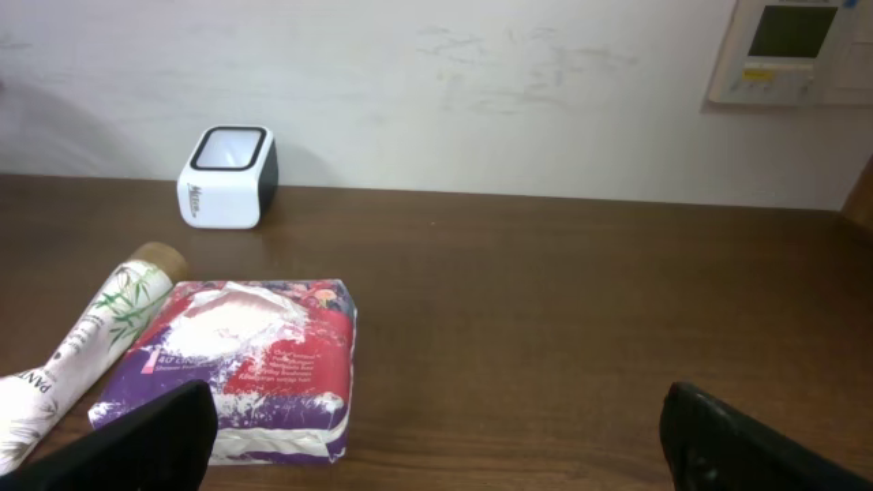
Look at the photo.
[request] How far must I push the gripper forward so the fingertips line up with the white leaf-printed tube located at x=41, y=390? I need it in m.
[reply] 0.126 m
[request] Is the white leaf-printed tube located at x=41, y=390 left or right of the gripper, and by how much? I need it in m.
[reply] left 0.231 m
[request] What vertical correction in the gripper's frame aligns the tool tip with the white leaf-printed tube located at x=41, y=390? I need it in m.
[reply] down 0.115 m
